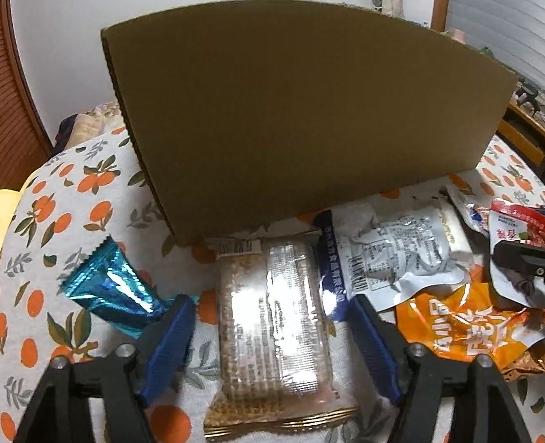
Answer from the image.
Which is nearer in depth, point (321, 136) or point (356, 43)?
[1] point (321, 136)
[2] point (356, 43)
2
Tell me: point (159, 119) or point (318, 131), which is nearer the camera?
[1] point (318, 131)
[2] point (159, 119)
2
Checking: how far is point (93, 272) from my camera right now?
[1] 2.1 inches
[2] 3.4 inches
2
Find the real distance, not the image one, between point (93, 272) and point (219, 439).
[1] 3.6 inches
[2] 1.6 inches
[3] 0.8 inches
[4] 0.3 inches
1
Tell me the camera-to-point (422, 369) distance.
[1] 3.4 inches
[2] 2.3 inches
2
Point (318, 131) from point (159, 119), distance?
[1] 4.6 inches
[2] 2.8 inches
2
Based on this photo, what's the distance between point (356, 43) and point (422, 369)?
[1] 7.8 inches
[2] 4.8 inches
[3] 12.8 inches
2
